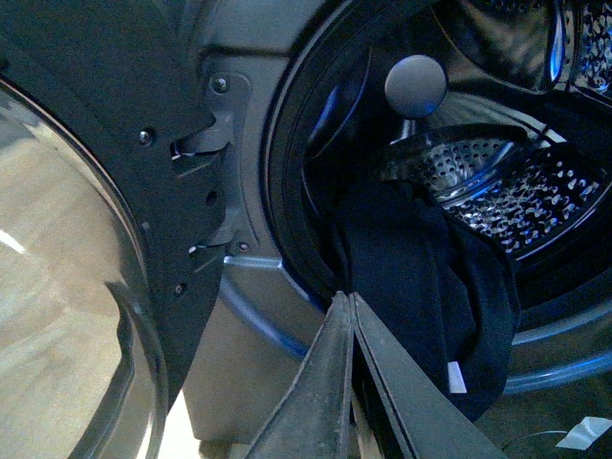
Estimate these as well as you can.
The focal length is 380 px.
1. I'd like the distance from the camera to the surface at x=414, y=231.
0.416 meters
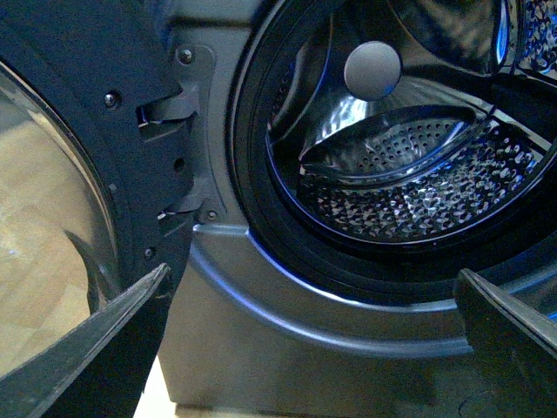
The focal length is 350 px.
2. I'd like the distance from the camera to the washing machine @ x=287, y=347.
0.446 meters
